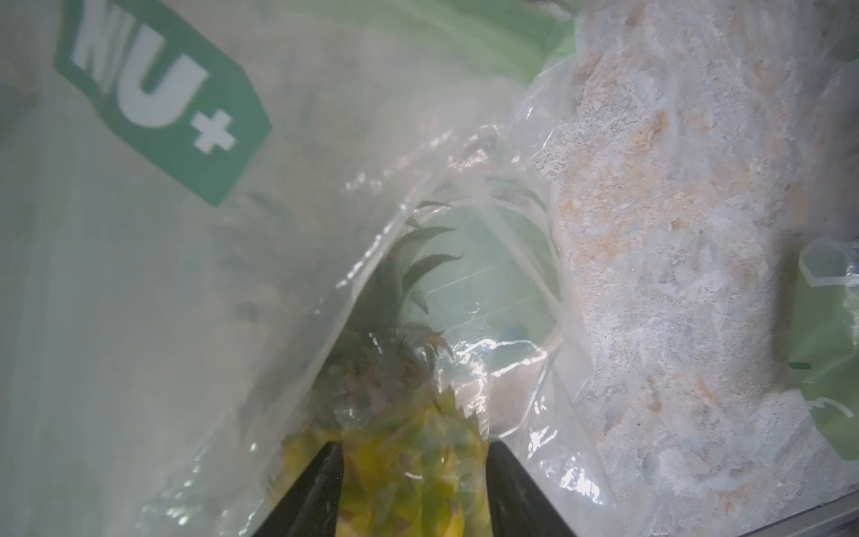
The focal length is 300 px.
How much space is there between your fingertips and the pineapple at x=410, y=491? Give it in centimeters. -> ~1.4cm
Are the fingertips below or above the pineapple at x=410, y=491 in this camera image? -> above
